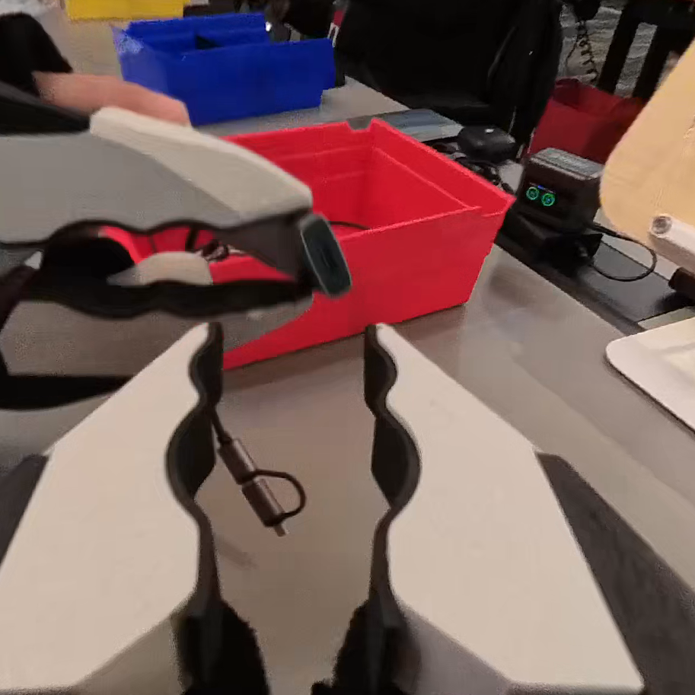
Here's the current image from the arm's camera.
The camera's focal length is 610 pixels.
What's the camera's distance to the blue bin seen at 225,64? 35.3in
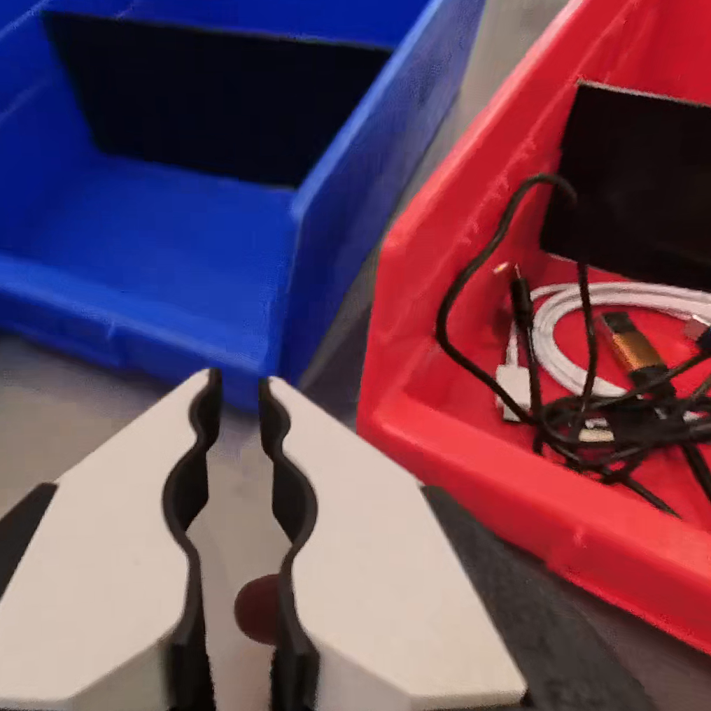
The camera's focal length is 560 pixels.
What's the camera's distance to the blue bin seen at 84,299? 7.4in
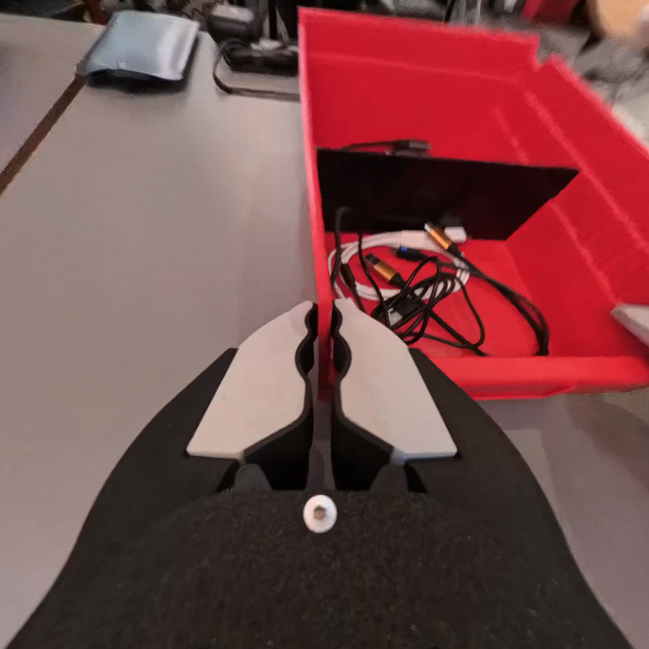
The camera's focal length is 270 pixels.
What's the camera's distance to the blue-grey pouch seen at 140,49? 13.1in
